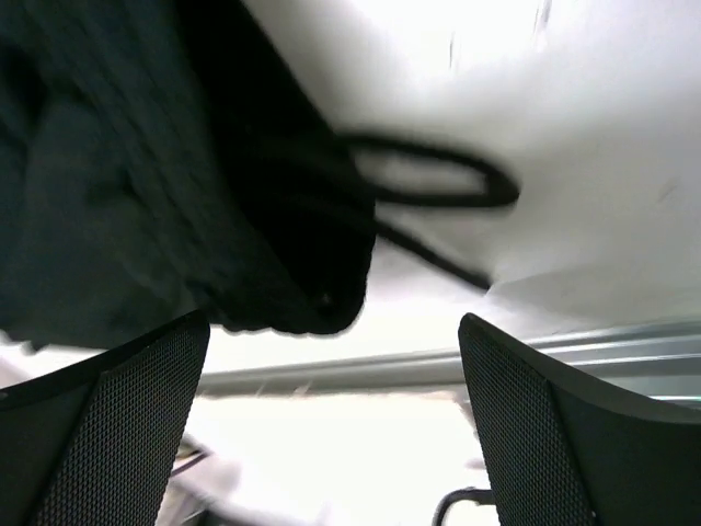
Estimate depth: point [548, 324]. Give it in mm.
About 161 mm.
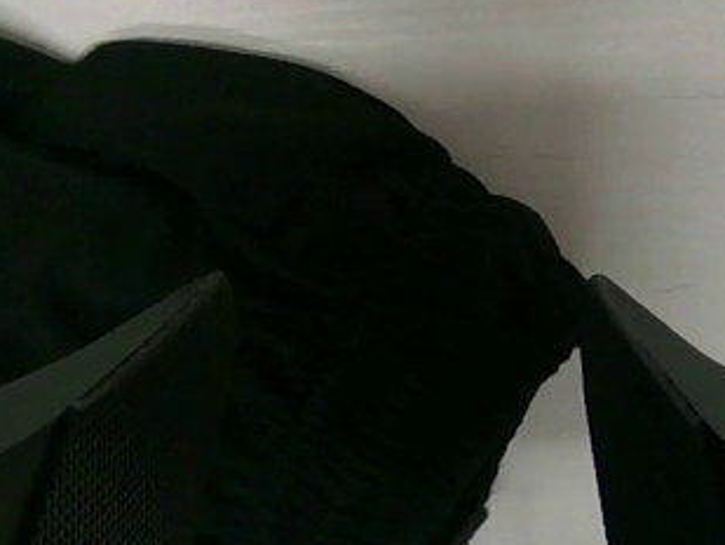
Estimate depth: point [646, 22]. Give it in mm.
About 182 mm.
